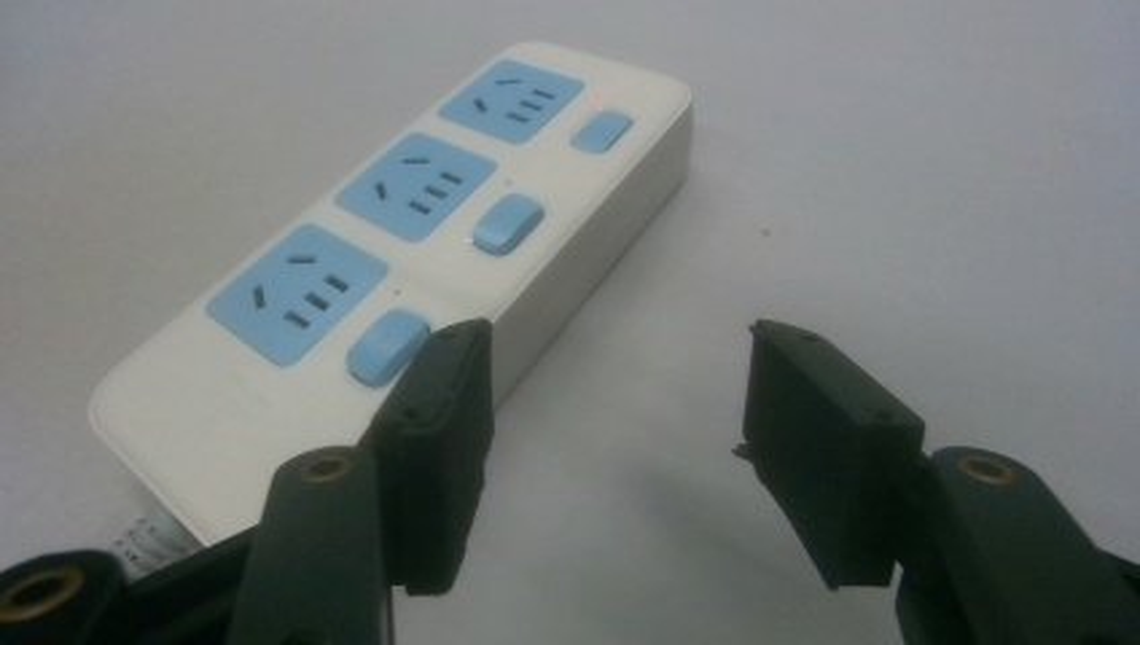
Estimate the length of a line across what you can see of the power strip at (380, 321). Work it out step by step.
True size ~ 16.4 cm
Edge pixels: (165, 500), (672, 80)
Size in pixels = sqrt((672 - 165)**2 + (500 - 80)**2) = 658 px
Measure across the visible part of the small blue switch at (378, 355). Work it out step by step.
True size ~ 1.8 cm
Edge pixels: (356, 378), (417, 317)
Size in pixels = sqrt((417 - 356)**2 + (378 - 317)**2) = 86 px
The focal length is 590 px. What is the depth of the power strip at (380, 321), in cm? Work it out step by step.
Depth = focal length * true size / size in pixels = 590 * 16.4 / 658 = 14.7 cm
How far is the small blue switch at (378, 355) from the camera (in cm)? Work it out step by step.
Depth = focal length * true size / size in pixels = 590 * 1.8 / 86 = 12.3 cm
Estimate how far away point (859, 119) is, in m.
0.20
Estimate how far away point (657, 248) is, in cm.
17.5
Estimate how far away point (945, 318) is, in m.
0.15
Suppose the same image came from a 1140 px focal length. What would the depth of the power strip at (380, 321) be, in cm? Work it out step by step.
Depth = focal length * true size / size in pixels = 1140 * 16.4 / 658 = 28.4 cm
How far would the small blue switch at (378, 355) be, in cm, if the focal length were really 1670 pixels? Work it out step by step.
Depth = focal length * true size / size in pixels = 1670 * 1.8 / 86 = 35.0 cm
